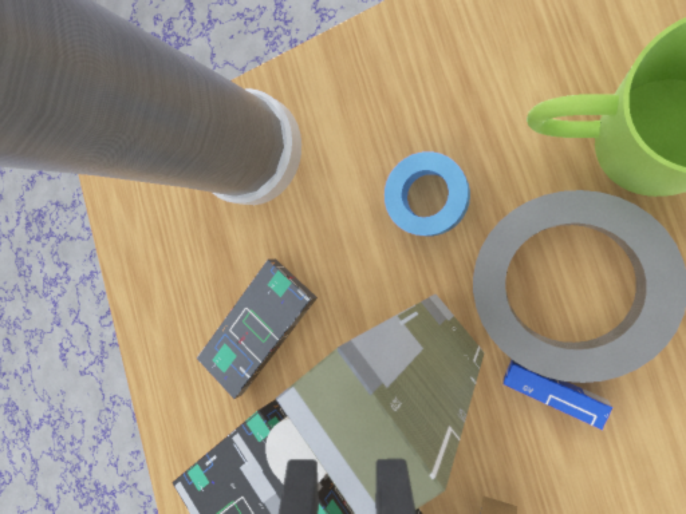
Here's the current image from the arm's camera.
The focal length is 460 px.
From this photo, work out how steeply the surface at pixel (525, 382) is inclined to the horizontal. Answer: 0 deg.
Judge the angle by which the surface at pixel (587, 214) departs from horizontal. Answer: 0 deg.
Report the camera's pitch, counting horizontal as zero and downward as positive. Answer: 69 deg.
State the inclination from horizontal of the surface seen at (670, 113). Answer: 0 deg.
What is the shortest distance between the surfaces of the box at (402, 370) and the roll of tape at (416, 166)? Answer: 4.1cm.
